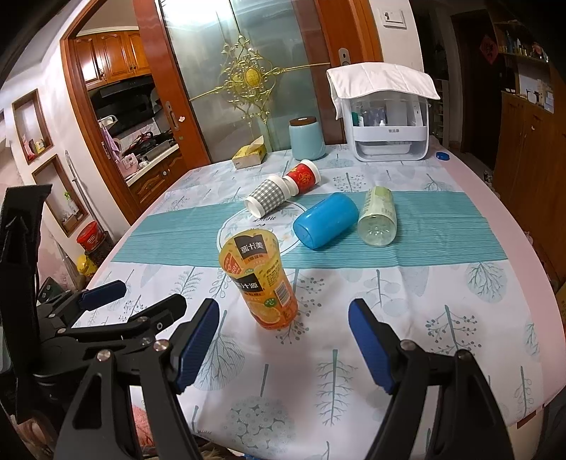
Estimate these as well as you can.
Which of the light blue canister at 305,133 or the blue cup at 336,213 could a straight wire from the camera reach using the shorter length?
The blue cup.

Cropping slivers off the image's lower edge, which object is lost sooner, the light blue canister at 305,133 or the blue cup at 336,213?
The blue cup.

Assuming identical actual sizes, which would cover more pixels: the light blue canister at 305,133 or the blue cup at 336,213?
The blue cup.

